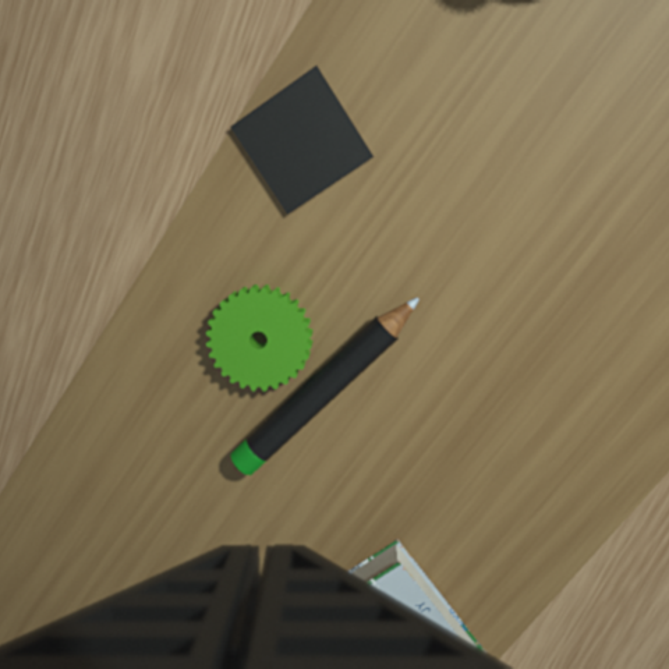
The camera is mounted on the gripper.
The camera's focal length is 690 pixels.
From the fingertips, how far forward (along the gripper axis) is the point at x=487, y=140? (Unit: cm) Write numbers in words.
twenty-seven centimetres
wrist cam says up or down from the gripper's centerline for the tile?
up
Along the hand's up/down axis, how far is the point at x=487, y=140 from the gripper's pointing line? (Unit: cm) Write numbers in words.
up by seven centimetres
